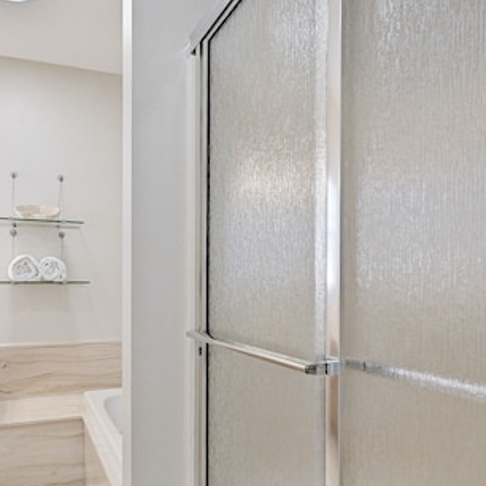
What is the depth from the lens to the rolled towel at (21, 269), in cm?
305.3
